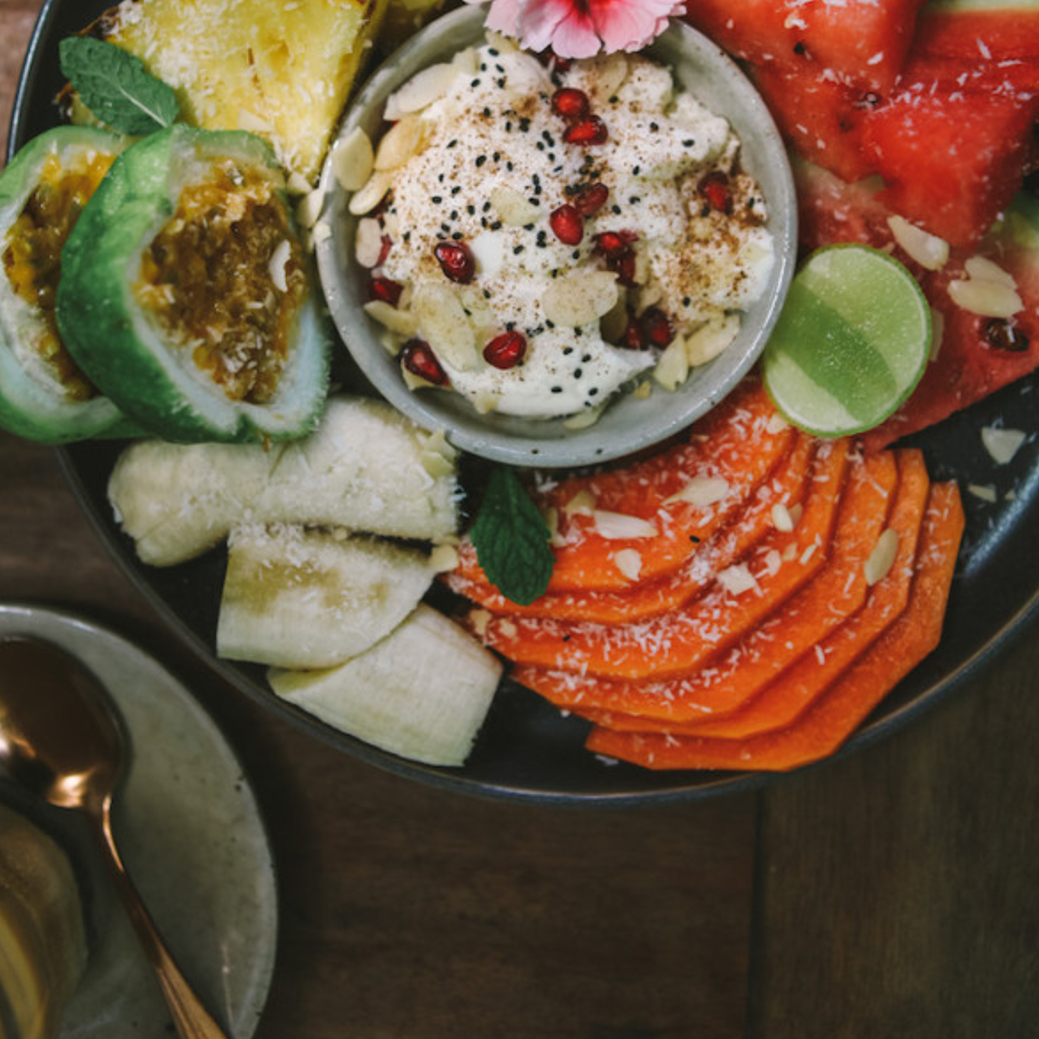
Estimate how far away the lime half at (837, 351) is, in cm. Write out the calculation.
Endpoints: (847, 245), (847, 434)
True size ≈ 4.1 cm
Apparent size = 434 − 245 = 189 px
Focal length ≈ 2520 px
Distance from the camera = focal length × true size / apparent size = 2520 × 4.1 / 189 = 54.7 cm
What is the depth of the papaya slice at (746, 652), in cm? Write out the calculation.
Endpoints: (537, 692), (921, 456)
True size ≈ 10.0 cm
Apparent size = √((921 − 537)² + (692 − 456)²) = 451 px
Distance from the camera = focal length × true size / apparent size = 2520 × 10.0 / 451 = 55.9 cm
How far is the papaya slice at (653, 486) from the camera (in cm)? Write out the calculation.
Endpoints: (555, 553), (790, 428)
True size ≈ 5.9 cm
Apparent size = √((790 − 555)² + (553 − 428)²) = 266 px
Distance from the camera = focal length × true size / apparent size = 2520 × 5.9 / 266 = 55.9 cm
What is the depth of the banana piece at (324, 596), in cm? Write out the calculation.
Endpoints: (223, 589), (429, 587)
True size ≈ 4.6 cm
Apparent size = √((429 − 223)² + (589 − 587)²) = 206 px
Distance from the camera = focal length × true size / apparent size = 2520 × 4.6 / 206 = 56.3 cm
